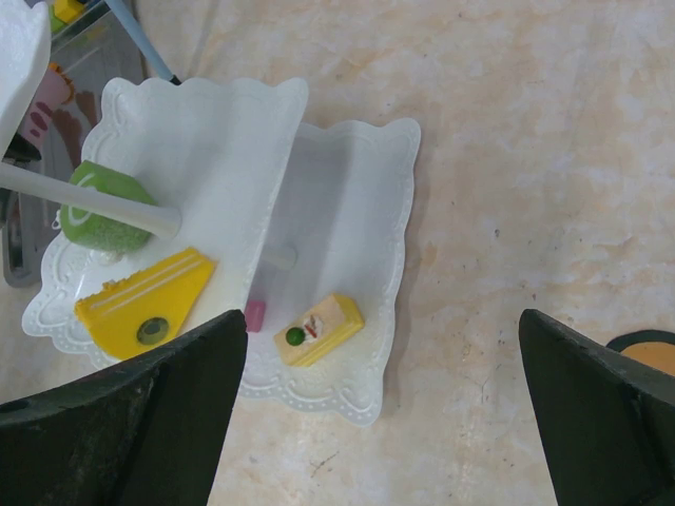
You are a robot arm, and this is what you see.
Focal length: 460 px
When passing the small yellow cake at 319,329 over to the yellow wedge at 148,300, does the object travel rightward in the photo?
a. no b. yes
a. no
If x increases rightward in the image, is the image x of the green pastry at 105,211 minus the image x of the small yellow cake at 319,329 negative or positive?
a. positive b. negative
b. negative
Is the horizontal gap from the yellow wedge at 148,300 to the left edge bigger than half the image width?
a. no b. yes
a. no
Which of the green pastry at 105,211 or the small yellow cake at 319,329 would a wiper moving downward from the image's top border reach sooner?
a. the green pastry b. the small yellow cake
a. the green pastry
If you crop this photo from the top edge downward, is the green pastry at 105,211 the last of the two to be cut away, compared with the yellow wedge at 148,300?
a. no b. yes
a. no
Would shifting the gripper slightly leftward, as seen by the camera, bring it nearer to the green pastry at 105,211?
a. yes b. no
a. yes
